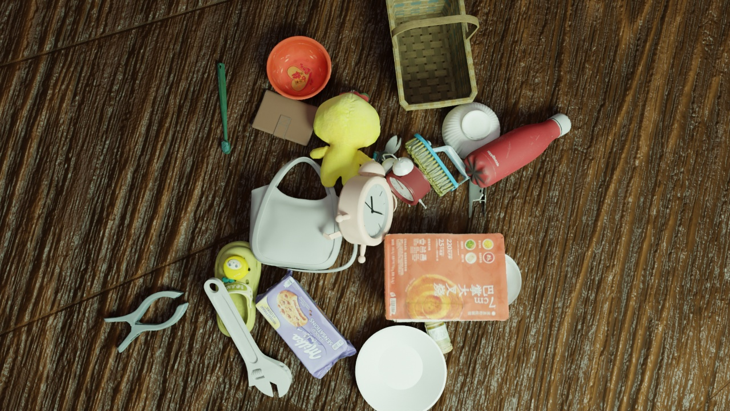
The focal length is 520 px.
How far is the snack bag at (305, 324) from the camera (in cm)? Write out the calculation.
Opposite edges: (269, 287), (334, 364)
Actual size ≈ 19.5 cm
Size in the image = √((334 − 269)² + (364 − 287)²) = 101 px
Distance from the camera = focal length × actual size / size in the image = 520 × 19.5 / 101 = 100.4 cm
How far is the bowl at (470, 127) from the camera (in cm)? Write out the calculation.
Opposite edges: (444, 143), (494, 112)
Actual size ≈ 11.8 cm
Size in the image = √((494 − 444)² + (143 − 112)²) = 59 px
Distance from the camera = focal length × actual size / size in the image = 520 × 11.8 / 59 = 104.0 cm
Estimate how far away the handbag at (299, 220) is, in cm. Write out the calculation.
Opposite edges: (303, 156), (303, 272)
Actual size ≈ 22.8 cm
Size in the image = 272 − 156 = 116 px
Distance from the camera = focal length × actual size / size in the image = 520 × 22.8 / 116 = 102.2 cm
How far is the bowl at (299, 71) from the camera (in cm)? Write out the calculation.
Opposite edges: (266, 67), (331, 67)
Actual size ≈ 13.3 cm
Size in the image = 331 − 266 = 65 px
Distance from the camera = focal length × actual size / size in the image = 520 × 13.3 / 65 = 106.4 cm
